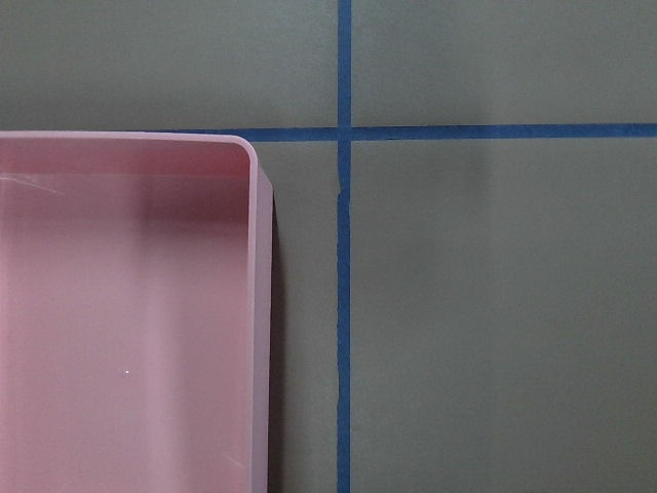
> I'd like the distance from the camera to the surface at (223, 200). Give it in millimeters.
366 mm
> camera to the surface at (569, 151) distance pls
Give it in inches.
14 in
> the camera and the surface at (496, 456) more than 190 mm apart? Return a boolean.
true
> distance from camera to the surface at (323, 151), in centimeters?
36 cm
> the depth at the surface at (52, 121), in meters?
0.37 m
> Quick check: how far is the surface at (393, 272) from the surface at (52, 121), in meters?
0.29 m
